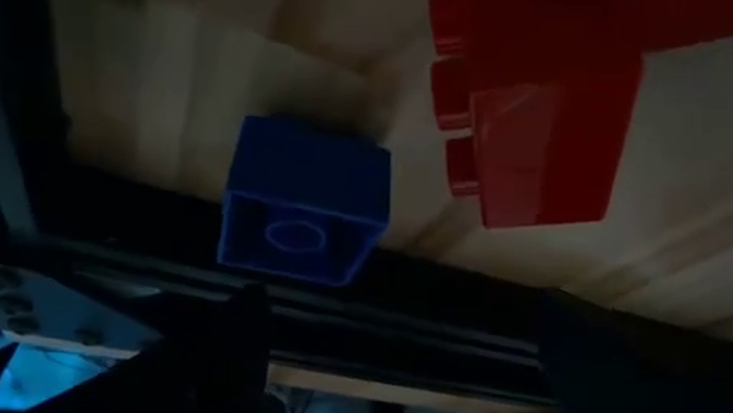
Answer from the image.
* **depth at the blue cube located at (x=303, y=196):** 4 inches
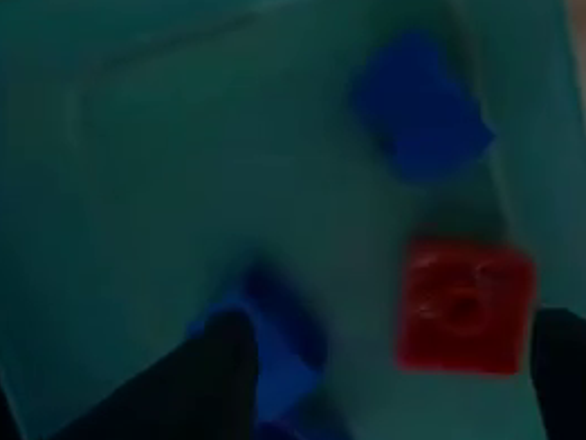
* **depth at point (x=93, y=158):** 8 inches
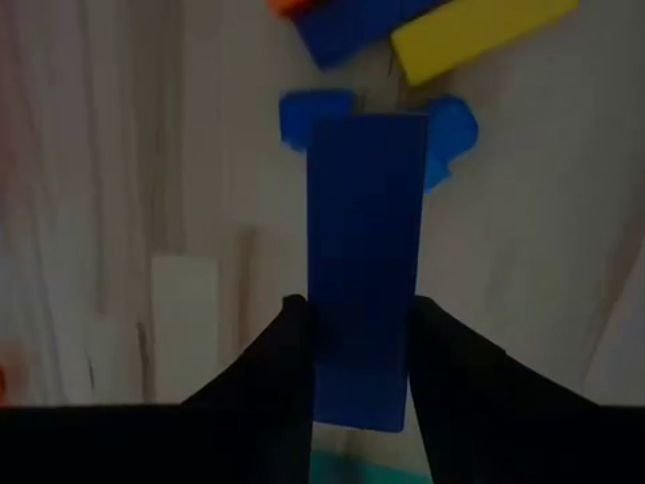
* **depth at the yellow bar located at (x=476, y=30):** 7 inches
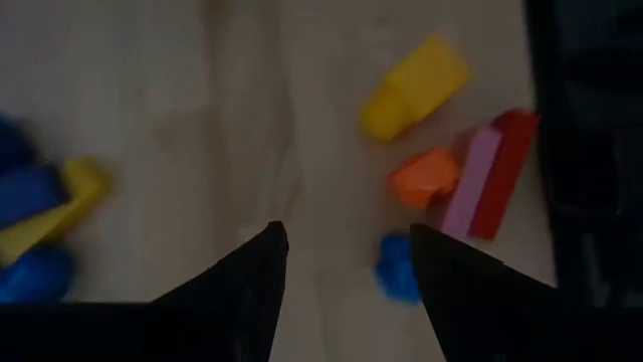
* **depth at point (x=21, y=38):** 9 inches
